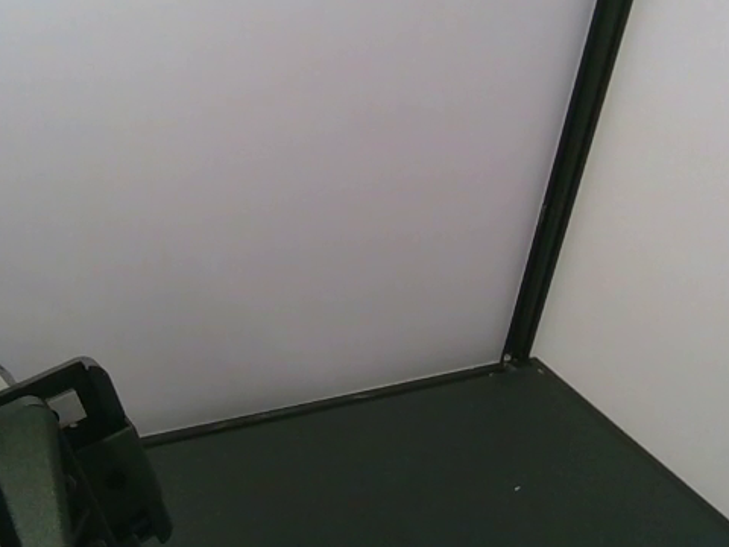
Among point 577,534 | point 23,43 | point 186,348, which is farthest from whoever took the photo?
point 186,348

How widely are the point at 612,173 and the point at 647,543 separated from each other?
0.426m

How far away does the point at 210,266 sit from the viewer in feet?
2.333

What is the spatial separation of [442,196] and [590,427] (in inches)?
13.52

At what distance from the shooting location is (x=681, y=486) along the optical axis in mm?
757

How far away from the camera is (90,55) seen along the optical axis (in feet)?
1.862

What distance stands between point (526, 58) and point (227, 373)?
510 millimetres

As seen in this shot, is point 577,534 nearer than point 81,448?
No

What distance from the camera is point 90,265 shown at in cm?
64.8

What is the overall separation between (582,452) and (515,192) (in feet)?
1.094

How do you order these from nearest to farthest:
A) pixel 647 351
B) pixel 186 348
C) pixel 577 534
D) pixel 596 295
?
1. pixel 577 534
2. pixel 186 348
3. pixel 647 351
4. pixel 596 295

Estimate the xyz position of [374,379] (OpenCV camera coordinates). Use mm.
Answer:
(12, 146, 904)

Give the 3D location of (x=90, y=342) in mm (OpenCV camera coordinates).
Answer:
(-293, 74, 683)

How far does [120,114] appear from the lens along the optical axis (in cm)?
60.1

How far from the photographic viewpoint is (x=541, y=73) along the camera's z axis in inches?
31.58

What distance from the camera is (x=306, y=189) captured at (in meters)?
0.724

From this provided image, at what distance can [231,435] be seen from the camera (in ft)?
2.405

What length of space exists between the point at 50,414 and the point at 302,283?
0.617 metres

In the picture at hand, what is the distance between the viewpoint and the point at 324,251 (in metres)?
0.773

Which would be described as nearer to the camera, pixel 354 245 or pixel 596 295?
pixel 354 245

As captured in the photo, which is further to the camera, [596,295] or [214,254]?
[596,295]

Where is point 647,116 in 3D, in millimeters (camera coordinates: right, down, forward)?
(321, -178, 773)

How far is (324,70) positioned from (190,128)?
14.8 centimetres
